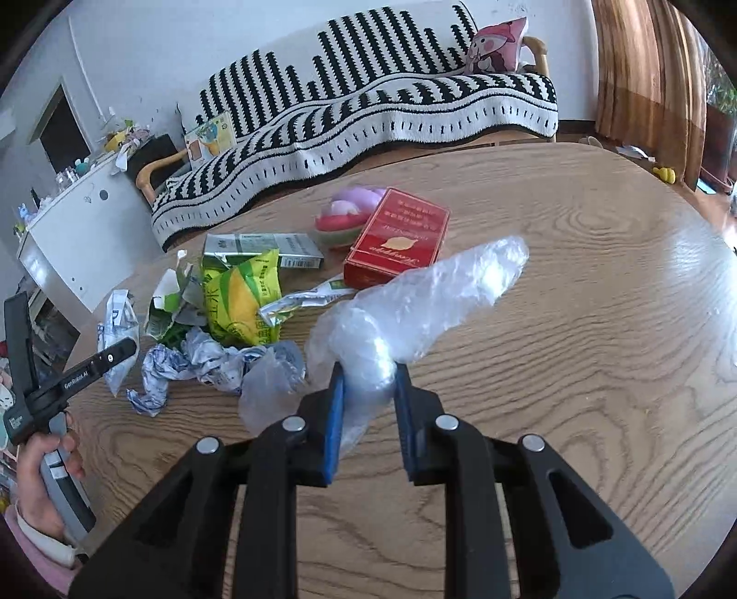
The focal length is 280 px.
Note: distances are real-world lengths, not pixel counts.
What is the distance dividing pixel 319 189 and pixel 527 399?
0.359m

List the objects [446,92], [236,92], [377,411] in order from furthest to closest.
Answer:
[236,92] → [446,92] → [377,411]

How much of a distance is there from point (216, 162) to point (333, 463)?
3.583 feet

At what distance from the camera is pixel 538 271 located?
0.570ft

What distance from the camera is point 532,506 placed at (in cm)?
4.5

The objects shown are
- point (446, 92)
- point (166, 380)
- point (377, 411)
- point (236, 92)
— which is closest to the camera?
point (377, 411)

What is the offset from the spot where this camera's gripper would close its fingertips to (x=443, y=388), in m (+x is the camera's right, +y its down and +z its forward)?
(0.038, 0.010, 0.015)

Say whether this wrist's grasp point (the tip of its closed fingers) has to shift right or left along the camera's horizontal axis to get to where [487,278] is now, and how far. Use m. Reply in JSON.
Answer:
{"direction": "right", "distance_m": 0.056}

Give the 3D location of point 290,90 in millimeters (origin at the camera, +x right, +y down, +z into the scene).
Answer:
(-374, -995, 1011)

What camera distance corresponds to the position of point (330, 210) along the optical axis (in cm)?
22.8

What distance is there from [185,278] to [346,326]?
6.73 inches

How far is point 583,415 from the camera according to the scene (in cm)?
10.6

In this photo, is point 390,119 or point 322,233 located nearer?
point 322,233

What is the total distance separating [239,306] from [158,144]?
1742mm

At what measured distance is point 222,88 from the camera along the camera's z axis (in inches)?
38.76

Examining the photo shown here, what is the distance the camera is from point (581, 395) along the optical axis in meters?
0.112

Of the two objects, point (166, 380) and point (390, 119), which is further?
point (390, 119)

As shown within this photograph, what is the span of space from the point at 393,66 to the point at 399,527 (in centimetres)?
144.7

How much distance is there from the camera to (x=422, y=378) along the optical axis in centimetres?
15.2

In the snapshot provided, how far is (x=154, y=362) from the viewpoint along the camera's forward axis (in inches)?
6.70

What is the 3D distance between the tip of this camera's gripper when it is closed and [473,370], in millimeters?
58

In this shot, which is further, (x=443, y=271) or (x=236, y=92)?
(x=236, y=92)

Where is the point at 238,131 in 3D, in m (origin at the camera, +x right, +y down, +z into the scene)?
(-0.655, -0.844, 1.098)

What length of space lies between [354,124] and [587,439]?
0.884 m

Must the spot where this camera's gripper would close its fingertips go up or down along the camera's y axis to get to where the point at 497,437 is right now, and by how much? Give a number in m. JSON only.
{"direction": "down", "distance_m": 0.030}

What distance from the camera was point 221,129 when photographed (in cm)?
106.6

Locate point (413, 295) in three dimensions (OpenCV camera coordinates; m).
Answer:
(0.019, -0.003, 0.122)
